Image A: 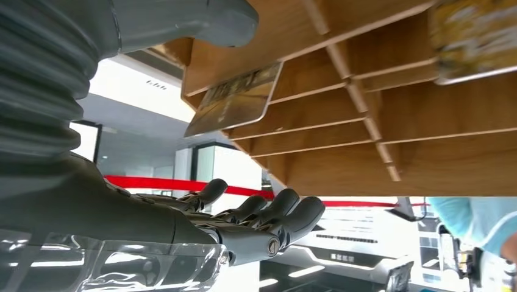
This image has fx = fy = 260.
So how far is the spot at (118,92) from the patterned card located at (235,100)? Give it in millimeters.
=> Best guess: 219mm.
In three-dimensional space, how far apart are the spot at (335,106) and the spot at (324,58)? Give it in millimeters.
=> Roughly 29mm.
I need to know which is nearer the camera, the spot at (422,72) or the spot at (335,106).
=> The spot at (422,72) is closest.
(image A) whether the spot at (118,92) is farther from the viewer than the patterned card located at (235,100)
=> yes
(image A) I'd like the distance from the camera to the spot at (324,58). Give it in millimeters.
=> Estimated at 142mm.
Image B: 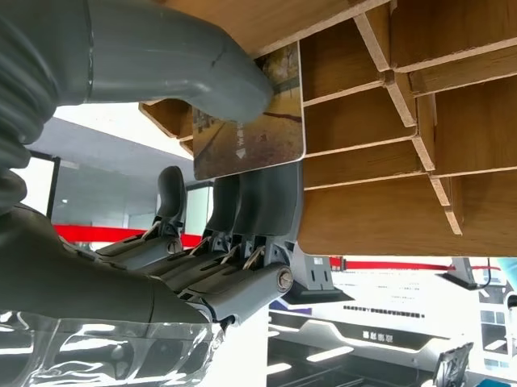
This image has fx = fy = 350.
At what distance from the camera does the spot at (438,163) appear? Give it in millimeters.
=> Roughly 138mm.
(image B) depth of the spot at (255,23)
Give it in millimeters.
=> The spot at (255,23) sits about 116mm away.
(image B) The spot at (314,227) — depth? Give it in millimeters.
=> I'd estimate 222mm.
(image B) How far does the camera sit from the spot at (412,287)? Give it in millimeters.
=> 5711mm or so.
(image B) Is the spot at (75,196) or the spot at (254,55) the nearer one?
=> Looks like the spot at (254,55).
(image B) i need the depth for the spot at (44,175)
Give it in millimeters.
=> 2909mm from the camera.
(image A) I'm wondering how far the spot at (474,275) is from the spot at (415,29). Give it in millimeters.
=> Estimated: 2017mm.
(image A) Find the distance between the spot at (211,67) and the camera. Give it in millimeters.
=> Close to 159mm.
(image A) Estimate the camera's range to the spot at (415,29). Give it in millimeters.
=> It's roughly 114mm from the lens.
